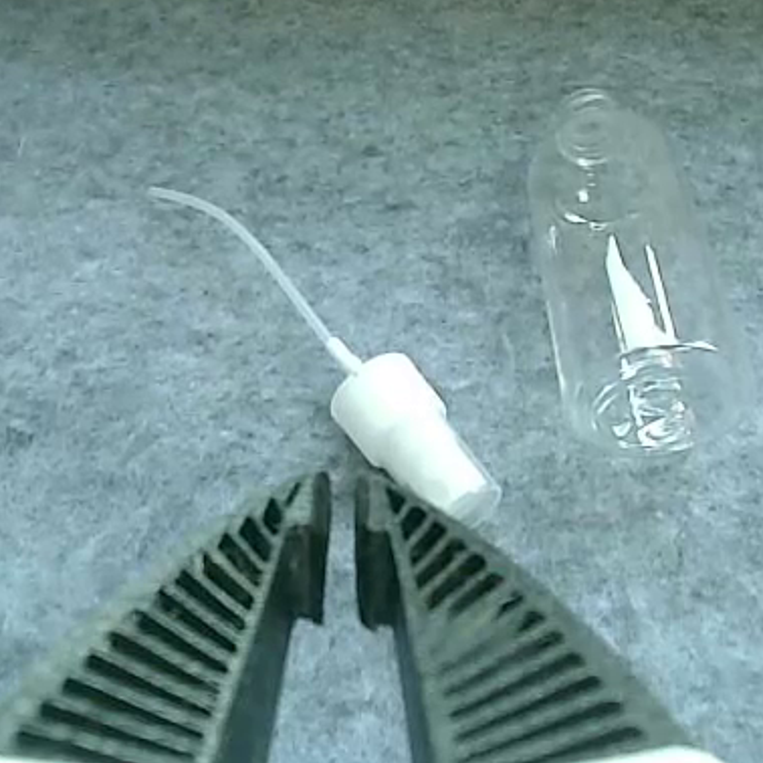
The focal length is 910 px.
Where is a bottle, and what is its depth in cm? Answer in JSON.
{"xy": [652, 380], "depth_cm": 23.1}
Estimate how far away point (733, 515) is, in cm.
20.6
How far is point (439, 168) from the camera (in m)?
0.286
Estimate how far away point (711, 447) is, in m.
0.218
